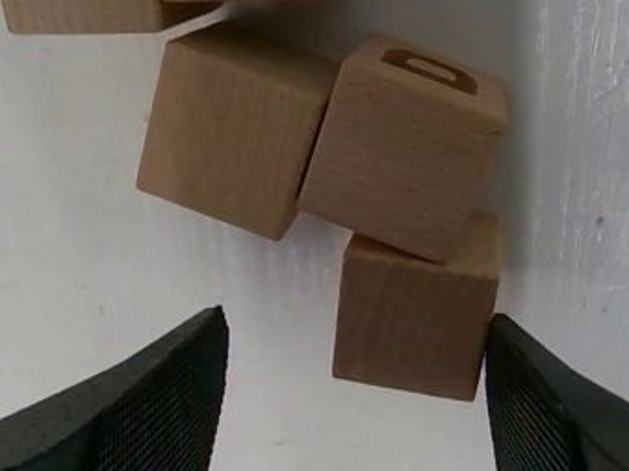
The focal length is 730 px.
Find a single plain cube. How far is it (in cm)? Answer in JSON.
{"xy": [420, 318], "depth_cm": 13.9}
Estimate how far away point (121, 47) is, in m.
0.157
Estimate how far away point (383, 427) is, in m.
0.191
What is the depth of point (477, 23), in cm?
14.4
